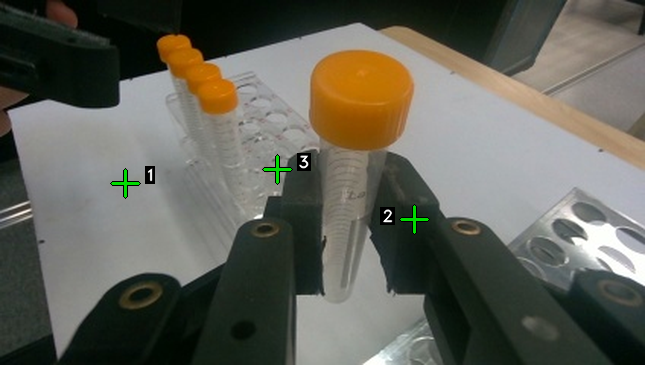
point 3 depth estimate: 21 centimeters
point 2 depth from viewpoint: 8 centimeters
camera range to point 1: 29 centimeters
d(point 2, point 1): 29 centimeters
